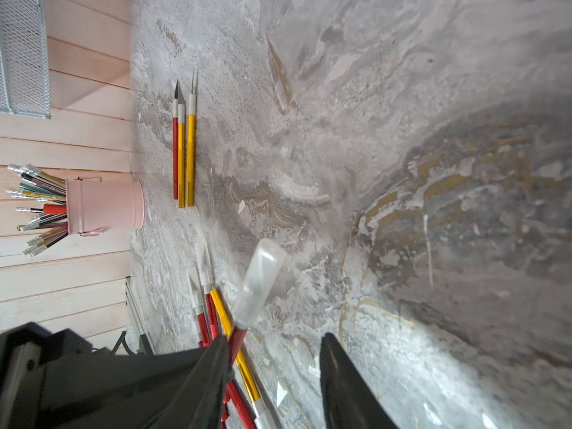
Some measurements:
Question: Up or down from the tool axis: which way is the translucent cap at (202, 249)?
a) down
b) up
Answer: a

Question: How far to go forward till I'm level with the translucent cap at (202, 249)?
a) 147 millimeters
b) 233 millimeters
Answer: a

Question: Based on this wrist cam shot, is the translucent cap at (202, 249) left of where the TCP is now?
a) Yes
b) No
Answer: a

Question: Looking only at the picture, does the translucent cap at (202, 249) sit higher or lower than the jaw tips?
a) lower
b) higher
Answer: b

